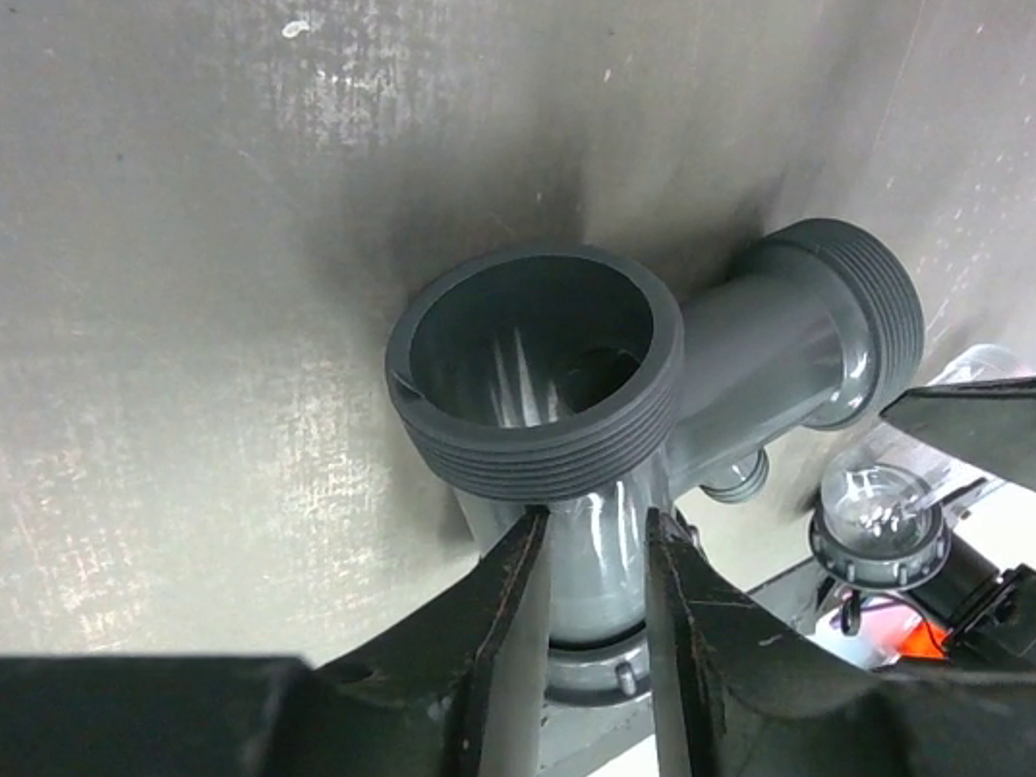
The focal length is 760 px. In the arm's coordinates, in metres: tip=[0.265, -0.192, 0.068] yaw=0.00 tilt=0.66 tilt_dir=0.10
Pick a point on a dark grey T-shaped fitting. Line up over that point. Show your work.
Dark grey T-shaped fitting: at (551, 379)
Going straight down, the gripper lands at: (592, 528)
Offset right in the image ≈ 0.014 m, ignoring height (the point only appears left of the landing spot because of the viewpoint)
Offset up in the image ≈ 0.008 m
Image right, in the arm's axes = (cos(yaw), sin(yaw)) = (cos(0.00), sin(0.00)) = (1.000, 0.000)
Image up, in the arm's axes = (-sin(yaw), cos(yaw)) = (0.000, 1.000)
Move = offset right × image right + offset up × image up = 0.014 × (1.000, 0.000) + 0.008 × (0.000, 1.000) = (0.014, 0.008) m
Target = tip + move = (0.265, -0.192) + (0.014, 0.008) = (0.279, -0.184) m
Length of the move = √(0.014² + 0.008²) = 0.016 m
Lined up to begin with (within 0.02 m)? 0.016 < 0.02, so yes
